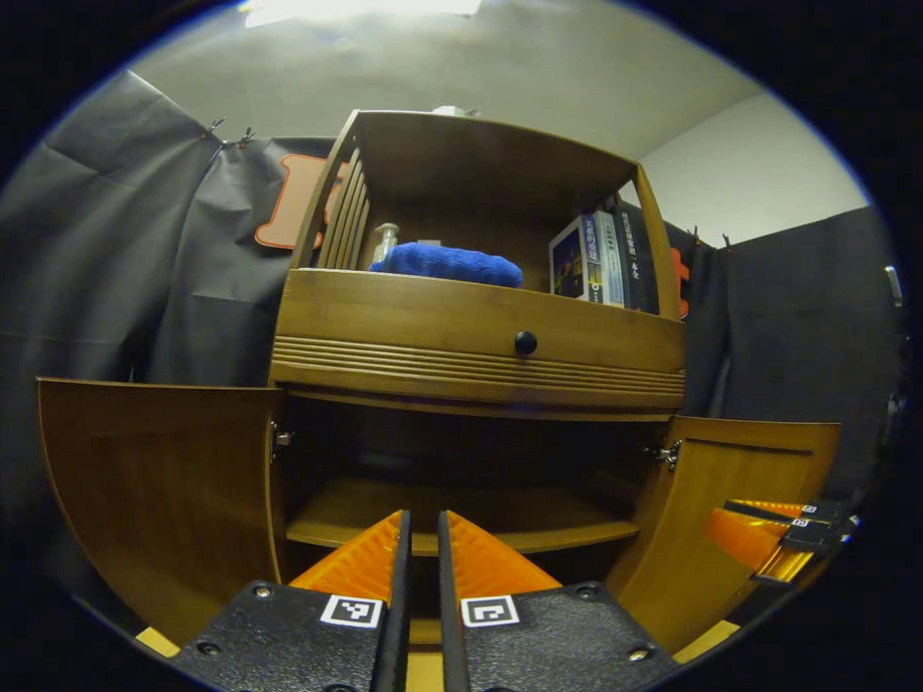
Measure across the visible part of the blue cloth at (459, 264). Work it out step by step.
True size ≈ 16.8 cm
Opposite edges: (385, 256), (521, 271)
Size in the image = √((521 - 385)² + (271 - 256)²) = 137 px
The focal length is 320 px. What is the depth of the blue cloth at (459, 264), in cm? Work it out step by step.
Depth = focal length × true size / size in the image = 320 × 16.8 / 137 = 39.2 cm
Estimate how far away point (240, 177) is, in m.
0.651
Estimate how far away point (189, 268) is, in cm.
54.4
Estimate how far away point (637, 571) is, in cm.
30.8
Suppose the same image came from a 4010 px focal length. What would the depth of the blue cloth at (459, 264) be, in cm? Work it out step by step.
Depth = focal length × true size / size in the image = 4010 × 16.8 / 137 = 491.7 cm
